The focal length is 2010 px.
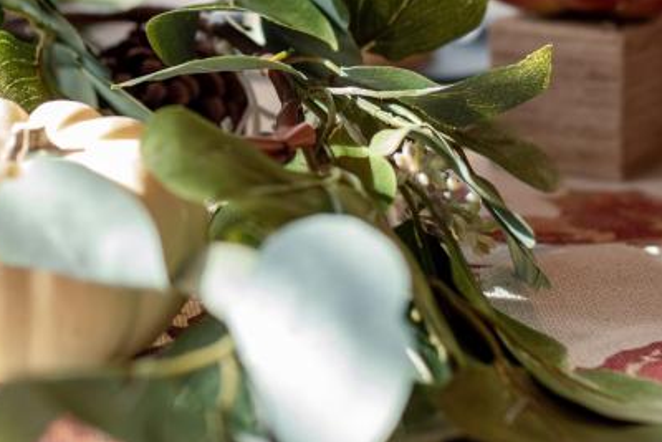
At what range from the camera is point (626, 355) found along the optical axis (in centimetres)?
60

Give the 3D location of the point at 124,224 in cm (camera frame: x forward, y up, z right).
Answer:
(48, 0, -5)

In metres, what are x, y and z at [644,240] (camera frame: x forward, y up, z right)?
(0.72, -0.01, 0.11)

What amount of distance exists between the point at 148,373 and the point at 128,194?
55 mm

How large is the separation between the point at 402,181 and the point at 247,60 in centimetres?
6

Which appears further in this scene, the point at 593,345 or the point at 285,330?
the point at 593,345

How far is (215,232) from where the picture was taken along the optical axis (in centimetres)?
55

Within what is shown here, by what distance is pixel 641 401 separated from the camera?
20.7 inches

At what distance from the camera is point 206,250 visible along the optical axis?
0.54 meters

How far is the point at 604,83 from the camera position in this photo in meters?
0.80

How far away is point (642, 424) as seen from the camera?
20.5 inches

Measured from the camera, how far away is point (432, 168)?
630 mm

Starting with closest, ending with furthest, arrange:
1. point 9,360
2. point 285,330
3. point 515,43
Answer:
1. point 285,330
2. point 9,360
3. point 515,43

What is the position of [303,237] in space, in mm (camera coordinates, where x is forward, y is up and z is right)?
(455, -4, -6)

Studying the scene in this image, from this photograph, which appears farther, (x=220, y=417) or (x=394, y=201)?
(x=394, y=201)

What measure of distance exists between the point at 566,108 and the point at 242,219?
29 centimetres

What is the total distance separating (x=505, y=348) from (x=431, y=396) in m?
0.04

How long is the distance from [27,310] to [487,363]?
12cm

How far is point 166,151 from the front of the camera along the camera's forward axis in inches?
19.9

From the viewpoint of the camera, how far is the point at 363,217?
535 mm

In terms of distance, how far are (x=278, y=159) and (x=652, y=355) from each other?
0.42 ft

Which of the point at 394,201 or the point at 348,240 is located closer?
the point at 348,240

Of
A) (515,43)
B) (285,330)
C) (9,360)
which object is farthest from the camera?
(515,43)
